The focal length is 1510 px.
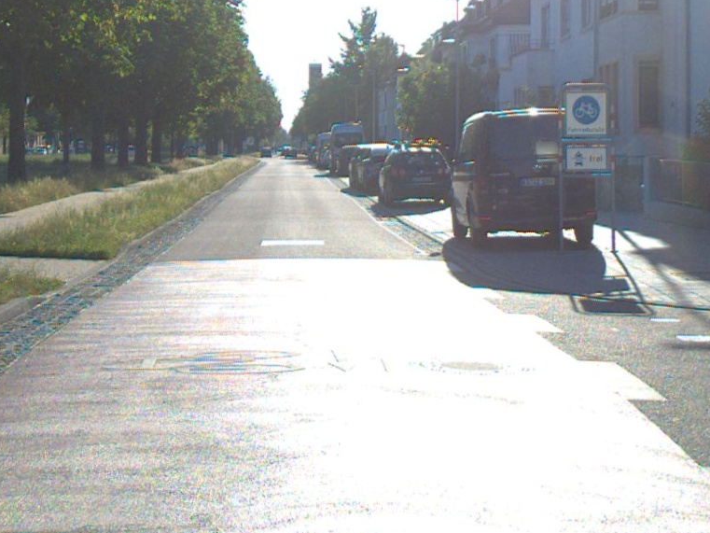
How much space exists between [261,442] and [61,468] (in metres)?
1.04

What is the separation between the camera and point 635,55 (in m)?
39.9

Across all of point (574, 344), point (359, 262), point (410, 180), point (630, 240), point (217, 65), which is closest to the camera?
point (574, 344)

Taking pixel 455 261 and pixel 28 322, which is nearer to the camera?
pixel 28 322

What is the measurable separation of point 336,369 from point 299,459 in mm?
2485

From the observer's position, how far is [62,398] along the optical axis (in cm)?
869

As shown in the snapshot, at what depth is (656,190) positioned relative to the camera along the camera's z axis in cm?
2914

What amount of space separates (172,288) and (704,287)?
5.64 metres

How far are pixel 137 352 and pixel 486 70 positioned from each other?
6220 cm

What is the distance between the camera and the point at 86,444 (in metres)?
7.49

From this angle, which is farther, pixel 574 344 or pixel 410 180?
pixel 410 180

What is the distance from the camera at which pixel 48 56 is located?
4831 centimetres

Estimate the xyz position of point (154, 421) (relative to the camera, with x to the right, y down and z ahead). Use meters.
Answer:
(-1.05, 0.77, 7.96)

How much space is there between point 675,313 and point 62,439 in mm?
7902

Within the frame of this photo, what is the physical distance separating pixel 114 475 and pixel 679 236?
17187 mm

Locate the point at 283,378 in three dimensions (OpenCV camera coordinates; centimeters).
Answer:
(-44, 65, 931)

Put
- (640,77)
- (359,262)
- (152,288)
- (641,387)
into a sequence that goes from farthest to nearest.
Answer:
(640,77) > (359,262) > (152,288) > (641,387)

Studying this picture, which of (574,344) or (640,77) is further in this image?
(640,77)

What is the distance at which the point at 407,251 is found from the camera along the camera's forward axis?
21.6m

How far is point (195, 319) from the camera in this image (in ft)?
40.8

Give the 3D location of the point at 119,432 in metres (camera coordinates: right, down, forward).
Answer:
(-1.19, 0.79, 7.65)

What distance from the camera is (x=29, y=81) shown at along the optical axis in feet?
164

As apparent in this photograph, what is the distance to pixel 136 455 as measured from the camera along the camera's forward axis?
7.07m
